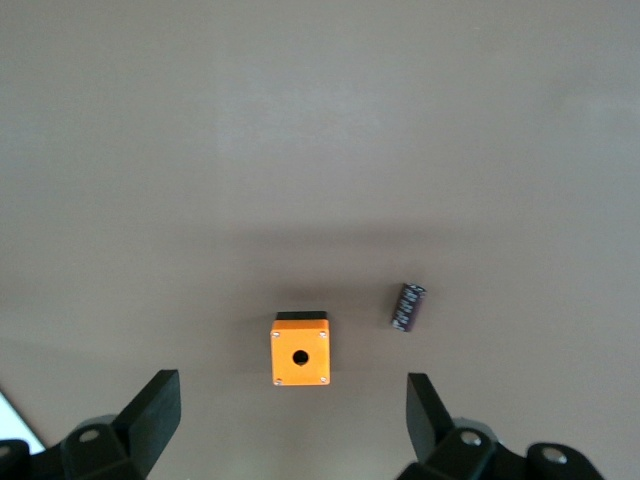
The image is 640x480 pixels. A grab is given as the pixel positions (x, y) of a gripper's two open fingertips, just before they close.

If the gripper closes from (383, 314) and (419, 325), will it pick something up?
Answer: Yes

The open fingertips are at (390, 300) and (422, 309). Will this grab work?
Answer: Yes

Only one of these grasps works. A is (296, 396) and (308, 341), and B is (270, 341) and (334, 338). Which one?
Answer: B

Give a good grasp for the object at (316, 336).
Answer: [[268, 347], [335, 346]]

